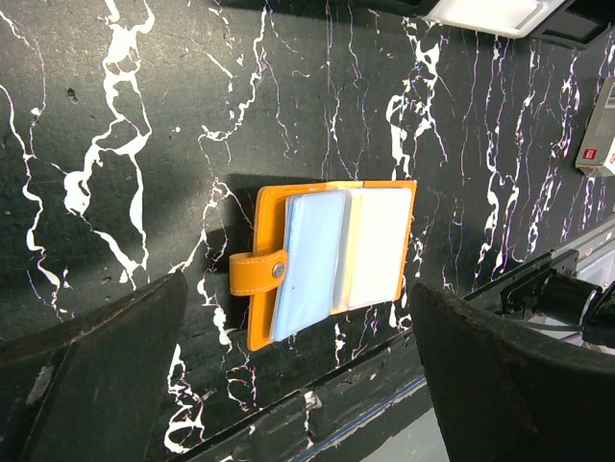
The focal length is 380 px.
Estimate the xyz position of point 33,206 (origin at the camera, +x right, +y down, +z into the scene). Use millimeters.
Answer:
(-121, -12, 169)

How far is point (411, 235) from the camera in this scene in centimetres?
33.0

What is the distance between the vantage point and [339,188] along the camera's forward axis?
0.260 m

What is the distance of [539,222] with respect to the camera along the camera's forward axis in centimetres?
47.3

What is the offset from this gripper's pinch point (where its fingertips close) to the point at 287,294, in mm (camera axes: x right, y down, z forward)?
(-6, 18, 81)

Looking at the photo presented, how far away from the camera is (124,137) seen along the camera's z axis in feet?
0.599

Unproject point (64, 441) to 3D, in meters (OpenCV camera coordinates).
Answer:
(-0.048, 0.042, 0.075)

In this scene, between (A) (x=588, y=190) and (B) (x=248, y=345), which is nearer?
(B) (x=248, y=345)

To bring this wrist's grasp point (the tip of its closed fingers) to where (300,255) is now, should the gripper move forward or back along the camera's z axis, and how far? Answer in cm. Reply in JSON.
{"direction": "forward", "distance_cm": 7.9}

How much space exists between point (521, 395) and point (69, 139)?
19.2cm

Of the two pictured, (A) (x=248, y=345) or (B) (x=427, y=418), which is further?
(B) (x=427, y=418)

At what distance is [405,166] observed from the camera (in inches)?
11.87

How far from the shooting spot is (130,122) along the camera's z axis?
18.2 centimetres

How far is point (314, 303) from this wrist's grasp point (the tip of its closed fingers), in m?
0.112

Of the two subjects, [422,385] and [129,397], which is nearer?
[129,397]

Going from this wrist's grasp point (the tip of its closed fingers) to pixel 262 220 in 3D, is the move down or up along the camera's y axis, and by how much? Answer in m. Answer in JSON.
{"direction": "up", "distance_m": 0.026}

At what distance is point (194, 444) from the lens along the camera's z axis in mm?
255

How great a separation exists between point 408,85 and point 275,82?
4.57 inches

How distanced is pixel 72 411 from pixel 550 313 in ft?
1.856

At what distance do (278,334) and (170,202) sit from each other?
0.340 ft

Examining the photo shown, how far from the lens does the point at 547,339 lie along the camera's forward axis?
3.35 inches

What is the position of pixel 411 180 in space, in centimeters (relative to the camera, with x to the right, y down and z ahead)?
(9.2, -4.4, 31.1)

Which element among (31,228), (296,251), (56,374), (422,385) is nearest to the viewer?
(56,374)

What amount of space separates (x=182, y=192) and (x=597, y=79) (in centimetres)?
52.9

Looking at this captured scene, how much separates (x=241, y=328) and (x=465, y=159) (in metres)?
0.251

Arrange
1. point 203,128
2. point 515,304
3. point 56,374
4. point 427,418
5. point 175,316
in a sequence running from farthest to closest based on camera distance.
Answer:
point 515,304 → point 427,418 → point 203,128 → point 175,316 → point 56,374

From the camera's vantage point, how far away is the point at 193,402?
0.246 metres
